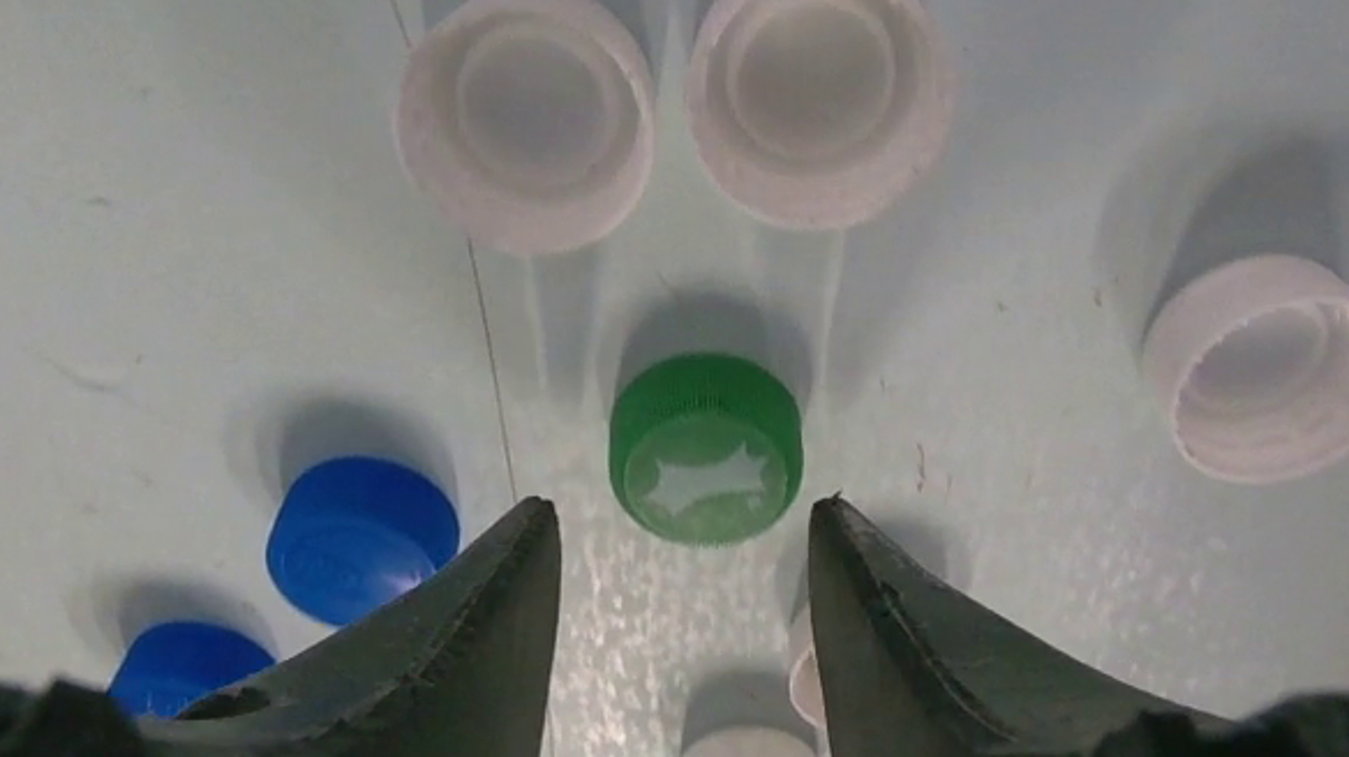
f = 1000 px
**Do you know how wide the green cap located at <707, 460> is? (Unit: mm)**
The green cap located at <707, 460> has a width of 28 millimetres.

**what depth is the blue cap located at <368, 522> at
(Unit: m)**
From the lens, the blue cap located at <368, 522> is about 0.160 metres away.

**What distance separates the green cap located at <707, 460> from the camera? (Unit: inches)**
Along the camera's viewing axis, the green cap located at <707, 460> is 5.9 inches out.

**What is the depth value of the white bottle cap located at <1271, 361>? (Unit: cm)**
The white bottle cap located at <1271, 361> appears at a camera distance of 14.5 centimetres.

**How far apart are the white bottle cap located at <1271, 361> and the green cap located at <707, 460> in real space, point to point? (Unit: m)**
A straight line from the white bottle cap located at <1271, 361> to the green cap located at <707, 460> would be 0.084 metres long.

